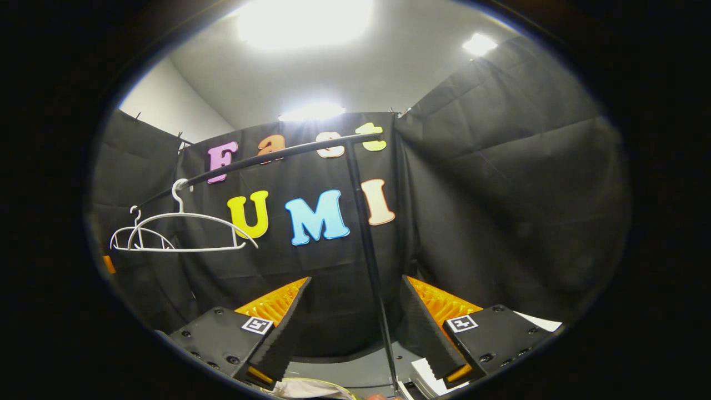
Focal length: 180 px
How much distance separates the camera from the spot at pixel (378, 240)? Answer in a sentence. In camera coordinates, the spot at pixel (378, 240) has a depth of 100.2 cm.
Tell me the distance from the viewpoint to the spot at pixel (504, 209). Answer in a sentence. The spot at pixel (504, 209) lies at roughly 52.2 cm from the camera.
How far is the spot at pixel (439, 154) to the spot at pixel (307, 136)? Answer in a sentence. The 3D distance between the spot at pixel (439, 154) and the spot at pixel (307, 136) comes to 88.4 cm.
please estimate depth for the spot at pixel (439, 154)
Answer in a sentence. From where the picture was taken, the spot at pixel (439, 154) is about 82.1 cm away.
